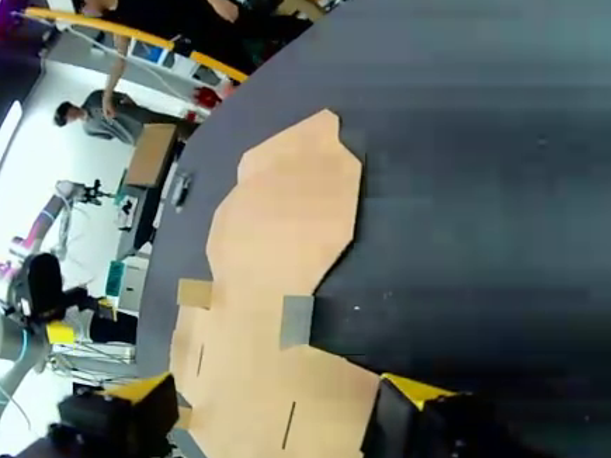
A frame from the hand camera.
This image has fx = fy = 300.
Of pixel (x=149, y=240) and pixel (x=297, y=337), the more remote from the camera is pixel (x=149, y=240).
The distance from the camera to pixel (x=410, y=257) exceeds that to pixel (x=165, y=408) by 3.2 in.
From the viewpoint of this photo, pixel (x=125, y=269) is 96.4 in away.
